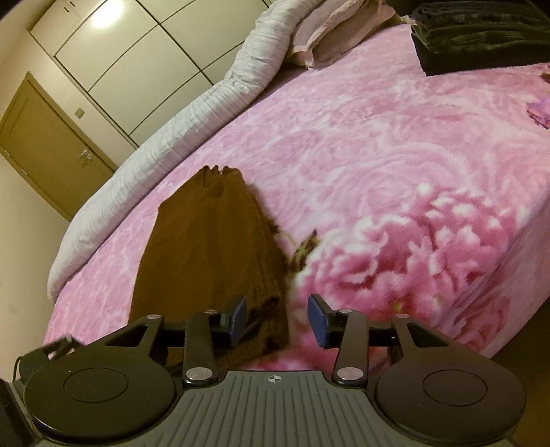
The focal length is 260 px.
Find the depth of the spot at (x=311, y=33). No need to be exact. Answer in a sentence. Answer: The spot at (x=311, y=33) sits about 548 mm away.
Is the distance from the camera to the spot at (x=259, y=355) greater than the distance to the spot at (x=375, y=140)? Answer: nope
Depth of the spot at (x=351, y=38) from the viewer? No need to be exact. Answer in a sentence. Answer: It's about 579 mm away.
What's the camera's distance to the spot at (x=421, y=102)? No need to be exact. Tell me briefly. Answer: 265 mm or so.
